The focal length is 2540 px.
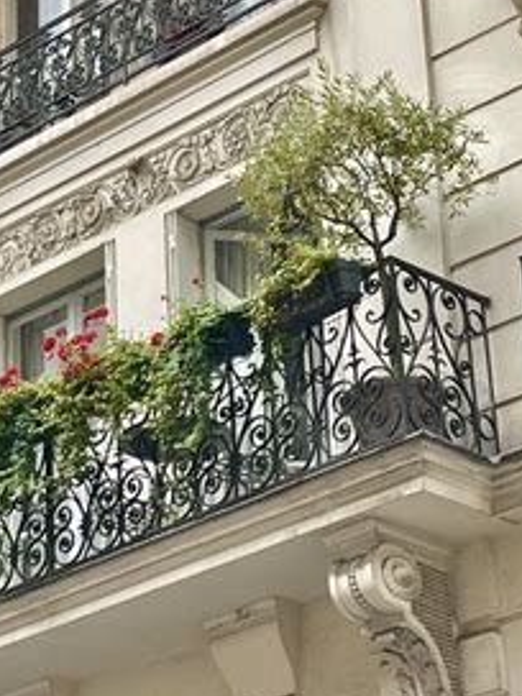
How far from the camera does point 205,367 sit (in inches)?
471

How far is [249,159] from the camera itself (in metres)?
13.0

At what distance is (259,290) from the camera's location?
1179cm

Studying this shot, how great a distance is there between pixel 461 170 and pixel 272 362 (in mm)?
1387

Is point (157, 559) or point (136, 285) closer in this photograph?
point (157, 559)

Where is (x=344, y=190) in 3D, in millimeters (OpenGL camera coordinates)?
(392, 744, -12053)

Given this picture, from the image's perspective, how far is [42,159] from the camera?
47.9 ft

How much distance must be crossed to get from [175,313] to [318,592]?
1.83m

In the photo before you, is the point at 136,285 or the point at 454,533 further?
the point at 136,285

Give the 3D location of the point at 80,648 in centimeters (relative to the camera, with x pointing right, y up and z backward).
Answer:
(-89, -148, -1248)

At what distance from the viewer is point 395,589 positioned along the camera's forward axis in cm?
1112

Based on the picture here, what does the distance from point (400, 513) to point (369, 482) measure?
24 cm

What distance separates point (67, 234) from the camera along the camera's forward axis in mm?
14326

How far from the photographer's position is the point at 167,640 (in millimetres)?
12465

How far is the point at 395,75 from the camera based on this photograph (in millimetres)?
12868

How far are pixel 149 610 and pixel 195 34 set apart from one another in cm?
360

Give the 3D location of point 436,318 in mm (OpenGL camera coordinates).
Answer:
(808, 136, -11805)

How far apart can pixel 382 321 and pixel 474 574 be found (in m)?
1.21

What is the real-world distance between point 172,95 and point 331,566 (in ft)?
11.8

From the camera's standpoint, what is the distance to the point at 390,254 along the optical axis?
12388 mm
